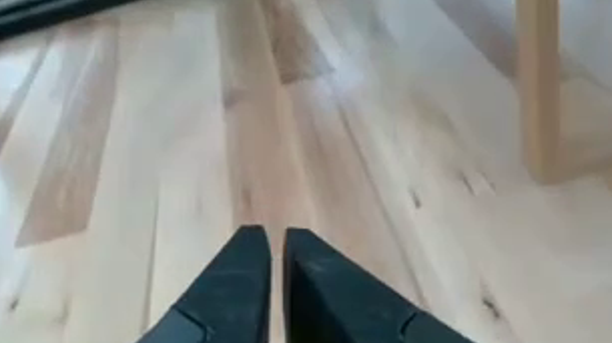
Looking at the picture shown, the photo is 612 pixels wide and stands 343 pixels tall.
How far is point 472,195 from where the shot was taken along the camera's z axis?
335mm

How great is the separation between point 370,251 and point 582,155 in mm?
118

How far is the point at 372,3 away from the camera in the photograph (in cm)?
56.5

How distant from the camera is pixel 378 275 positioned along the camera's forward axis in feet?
0.988

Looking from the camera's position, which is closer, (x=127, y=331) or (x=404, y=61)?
(x=127, y=331)

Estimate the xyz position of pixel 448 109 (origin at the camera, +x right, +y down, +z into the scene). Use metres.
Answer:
(0.083, -0.038, 0.404)

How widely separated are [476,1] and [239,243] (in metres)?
0.470

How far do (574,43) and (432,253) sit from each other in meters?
0.209

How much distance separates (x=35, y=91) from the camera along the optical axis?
22.27 inches

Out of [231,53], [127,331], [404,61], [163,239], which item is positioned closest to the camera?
[127,331]

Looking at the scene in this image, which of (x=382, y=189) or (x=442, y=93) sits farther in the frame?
(x=442, y=93)

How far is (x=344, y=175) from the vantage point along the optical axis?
0.370m

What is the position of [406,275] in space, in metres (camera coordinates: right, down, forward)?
(0.043, 0.045, 0.298)

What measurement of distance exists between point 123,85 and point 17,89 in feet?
0.407

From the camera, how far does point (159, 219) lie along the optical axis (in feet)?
1.203

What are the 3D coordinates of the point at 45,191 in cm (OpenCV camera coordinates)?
(-17.3, 1.4, 41.6)

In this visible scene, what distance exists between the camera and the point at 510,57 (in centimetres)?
44.1

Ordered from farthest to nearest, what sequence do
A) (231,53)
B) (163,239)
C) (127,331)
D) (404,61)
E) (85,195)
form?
(231,53)
(404,61)
(85,195)
(163,239)
(127,331)

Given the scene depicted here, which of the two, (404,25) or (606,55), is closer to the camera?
(606,55)

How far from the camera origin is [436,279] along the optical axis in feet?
0.961

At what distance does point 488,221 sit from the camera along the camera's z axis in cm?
31.7

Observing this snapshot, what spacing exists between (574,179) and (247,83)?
24.4 cm

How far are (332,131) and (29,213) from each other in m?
0.199
